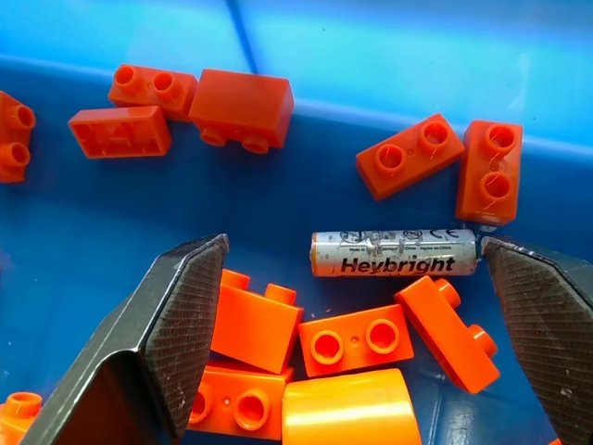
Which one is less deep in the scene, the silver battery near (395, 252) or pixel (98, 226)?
the silver battery near (395, 252)

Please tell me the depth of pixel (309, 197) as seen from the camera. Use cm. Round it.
approx. 14 centimeters

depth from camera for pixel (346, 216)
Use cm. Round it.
approx. 13 centimeters

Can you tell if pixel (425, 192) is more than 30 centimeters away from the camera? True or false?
false

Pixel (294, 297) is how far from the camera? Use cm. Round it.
approx. 12 centimeters

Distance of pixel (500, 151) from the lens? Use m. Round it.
approx. 0.12 meters

